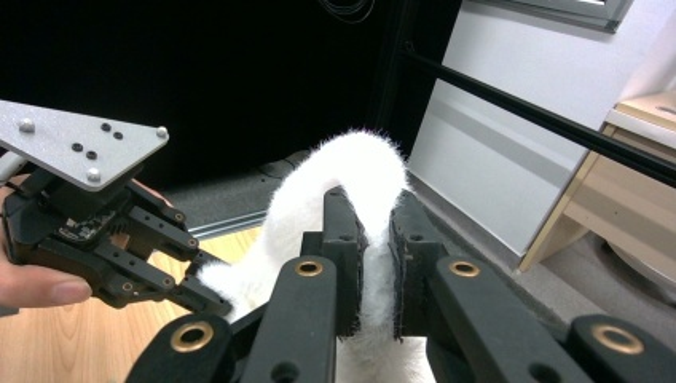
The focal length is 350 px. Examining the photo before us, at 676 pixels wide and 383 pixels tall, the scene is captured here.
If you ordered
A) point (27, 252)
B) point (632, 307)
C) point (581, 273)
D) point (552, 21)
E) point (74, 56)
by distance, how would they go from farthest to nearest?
1. point (581, 273)
2. point (632, 307)
3. point (552, 21)
4. point (74, 56)
5. point (27, 252)

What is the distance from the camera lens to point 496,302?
60 millimetres

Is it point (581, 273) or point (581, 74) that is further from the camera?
point (581, 273)

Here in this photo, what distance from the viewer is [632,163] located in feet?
2.628

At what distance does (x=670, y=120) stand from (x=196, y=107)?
1.500 meters

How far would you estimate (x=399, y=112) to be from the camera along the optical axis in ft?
4.833

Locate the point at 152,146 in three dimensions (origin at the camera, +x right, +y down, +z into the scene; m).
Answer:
(-0.104, -0.025, 0.193)

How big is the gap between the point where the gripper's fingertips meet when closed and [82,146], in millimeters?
147

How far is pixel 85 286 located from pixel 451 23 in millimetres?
1292

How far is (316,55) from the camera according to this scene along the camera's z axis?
4.672ft

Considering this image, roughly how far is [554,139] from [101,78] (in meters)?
1.523

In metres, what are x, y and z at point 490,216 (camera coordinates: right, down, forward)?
(0.667, 0.109, 1.509)

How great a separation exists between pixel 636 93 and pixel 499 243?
0.715 m

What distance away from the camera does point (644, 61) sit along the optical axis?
38.54 inches

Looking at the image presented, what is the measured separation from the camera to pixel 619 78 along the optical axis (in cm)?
101.1

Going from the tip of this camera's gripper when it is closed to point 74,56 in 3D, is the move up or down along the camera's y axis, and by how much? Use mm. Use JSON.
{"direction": "up", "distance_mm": 401}

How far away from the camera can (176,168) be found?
142.4 cm

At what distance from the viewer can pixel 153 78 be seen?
1161 millimetres

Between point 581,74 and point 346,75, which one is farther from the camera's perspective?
point 346,75

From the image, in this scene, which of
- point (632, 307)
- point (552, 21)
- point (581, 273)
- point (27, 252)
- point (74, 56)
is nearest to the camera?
point (27, 252)

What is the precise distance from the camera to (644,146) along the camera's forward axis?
1.010 meters

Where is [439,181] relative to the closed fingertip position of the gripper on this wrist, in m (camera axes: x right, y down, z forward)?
(0.494, -0.056, 1.599)

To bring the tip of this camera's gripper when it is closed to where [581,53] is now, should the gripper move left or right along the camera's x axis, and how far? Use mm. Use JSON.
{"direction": "right", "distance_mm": 751}

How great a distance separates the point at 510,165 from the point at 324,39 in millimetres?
903

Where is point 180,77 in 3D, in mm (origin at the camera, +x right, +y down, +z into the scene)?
(-547, -398, 1206)

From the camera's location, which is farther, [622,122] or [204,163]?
[204,163]

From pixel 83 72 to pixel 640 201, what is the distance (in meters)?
1.765
